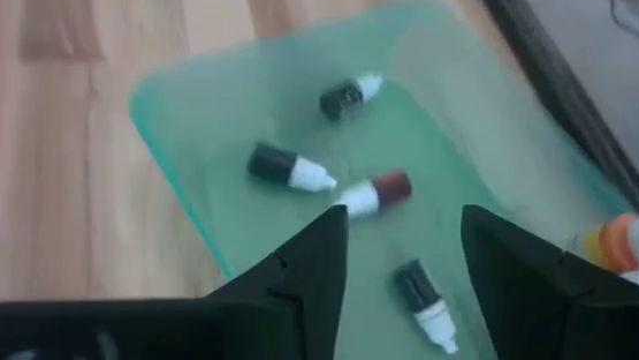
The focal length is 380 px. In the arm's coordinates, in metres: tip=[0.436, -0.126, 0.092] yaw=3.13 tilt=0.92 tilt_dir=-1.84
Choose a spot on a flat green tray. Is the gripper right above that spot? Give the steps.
Flat green tray: at (219, 106)
Where the gripper would land: (326, 285)
Error right in the picture ≈ -0.072 m
Error up in the picture ≈ 0.101 m
Picture right, in the arm's axes = (cos(yaw), sin(yaw)) = (cos(3.13), sin(3.13)) = (-1.000, 0.012)
Picture up, in the arm's axes = (-sin(yaw), cos(yaw)) = (-0.012, -1.000)
Move = error right × picture right + error up × picture up = -0.072 × (-1.000, 0.012) + 0.101 × (-0.012, -1.000) = (0.071, -0.102) m
Target = tip + move = (0.436, -0.126) + (0.071, -0.102) = (0.507, -0.228) m
Distance to move = √(0.071² + (-0.102)²) = 0.124 m
Lined up (within 0.02 m)? 0.124 ≥ 0.02, so no
